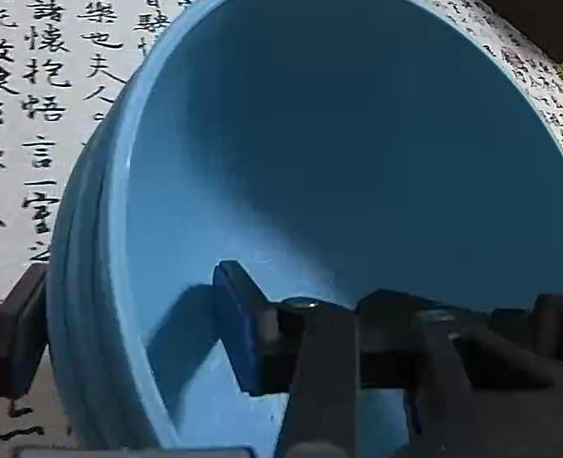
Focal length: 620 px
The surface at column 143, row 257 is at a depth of 5.7 in.
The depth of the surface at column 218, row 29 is 5.4 in.
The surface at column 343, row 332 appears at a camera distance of 4.0 in.
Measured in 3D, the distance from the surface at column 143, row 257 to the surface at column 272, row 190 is 2.1 in.
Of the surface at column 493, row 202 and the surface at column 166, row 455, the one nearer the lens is the surface at column 166, row 455.
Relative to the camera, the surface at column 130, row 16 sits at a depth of 15.6 in.
